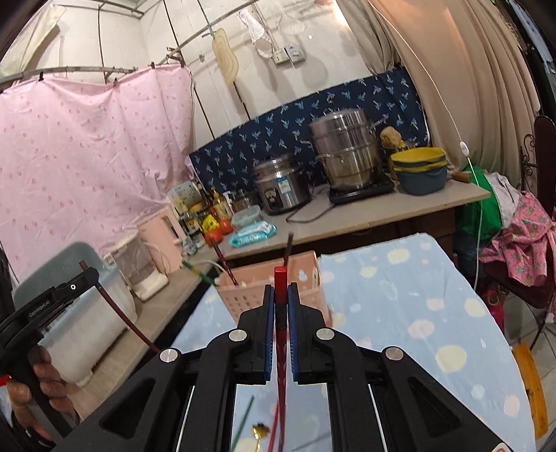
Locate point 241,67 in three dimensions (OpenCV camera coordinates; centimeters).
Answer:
(-23.8, -102.2, 115.6)

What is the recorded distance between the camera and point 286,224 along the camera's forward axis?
927 millimetres

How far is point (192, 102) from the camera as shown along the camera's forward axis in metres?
1.301

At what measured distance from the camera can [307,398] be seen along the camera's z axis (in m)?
0.259

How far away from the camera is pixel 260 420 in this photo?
0.242 meters

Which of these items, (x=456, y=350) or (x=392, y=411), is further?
(x=456, y=350)

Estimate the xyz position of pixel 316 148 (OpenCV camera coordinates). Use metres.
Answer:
(0.161, -0.333, 0.903)

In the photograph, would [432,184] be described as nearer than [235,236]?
Yes

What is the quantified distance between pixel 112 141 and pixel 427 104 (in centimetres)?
156.7

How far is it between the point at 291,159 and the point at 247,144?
37.2 cm

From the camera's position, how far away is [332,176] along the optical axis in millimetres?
907

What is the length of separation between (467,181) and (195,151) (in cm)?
152.6

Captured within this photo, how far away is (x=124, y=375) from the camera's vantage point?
13.31 inches

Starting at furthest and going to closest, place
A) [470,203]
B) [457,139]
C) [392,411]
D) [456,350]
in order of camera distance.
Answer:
[457,139], [470,203], [456,350], [392,411]

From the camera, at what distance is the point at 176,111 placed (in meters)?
1.189

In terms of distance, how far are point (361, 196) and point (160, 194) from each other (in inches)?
41.87

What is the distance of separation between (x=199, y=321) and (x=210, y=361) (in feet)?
1.815

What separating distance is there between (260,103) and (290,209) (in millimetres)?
731

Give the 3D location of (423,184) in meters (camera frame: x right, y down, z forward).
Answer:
(0.524, -0.157, 0.674)

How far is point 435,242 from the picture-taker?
484mm

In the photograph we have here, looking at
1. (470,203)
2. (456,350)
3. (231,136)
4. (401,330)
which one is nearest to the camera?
(456,350)

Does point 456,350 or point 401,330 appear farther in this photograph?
point 401,330

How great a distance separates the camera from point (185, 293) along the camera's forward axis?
62.9 cm
